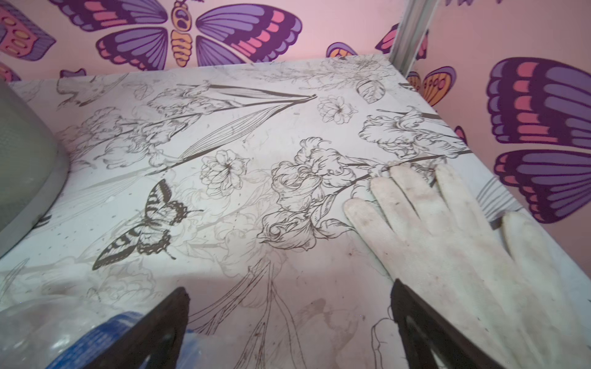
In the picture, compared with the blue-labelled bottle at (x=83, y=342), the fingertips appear higher.
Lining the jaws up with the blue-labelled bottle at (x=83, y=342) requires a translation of 9.8 centimetres to the left and 2.0 centimetres down.
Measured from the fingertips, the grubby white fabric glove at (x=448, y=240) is 16.5 centimetres away.
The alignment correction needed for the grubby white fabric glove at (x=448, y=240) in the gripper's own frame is 13.8 centimetres to the right and 3.8 centimetres down.
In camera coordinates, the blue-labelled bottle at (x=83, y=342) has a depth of 9.8 centimetres.
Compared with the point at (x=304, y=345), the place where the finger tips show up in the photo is higher.
